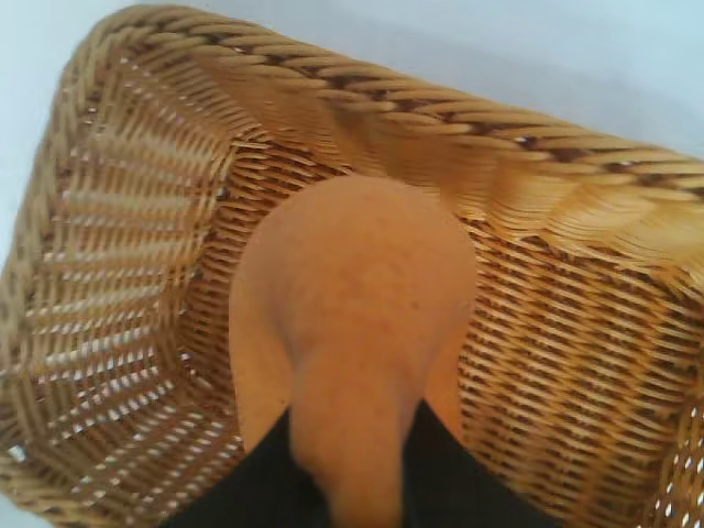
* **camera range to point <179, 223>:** 10 in
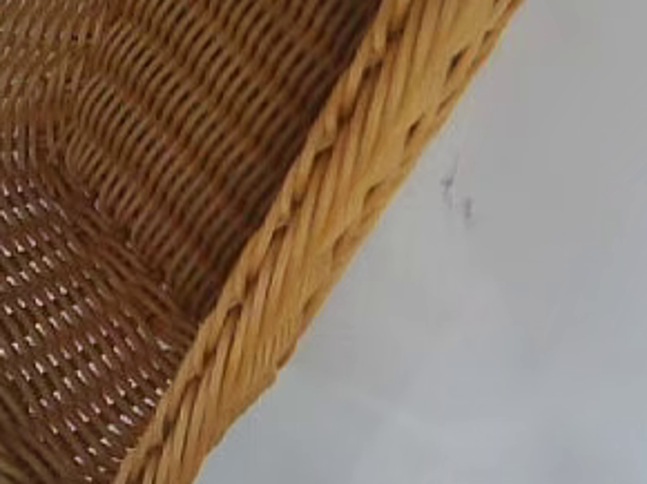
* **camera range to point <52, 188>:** 16 in
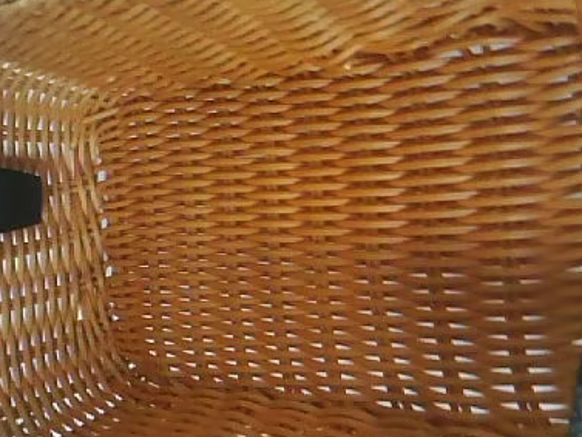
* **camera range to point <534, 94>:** 10 in
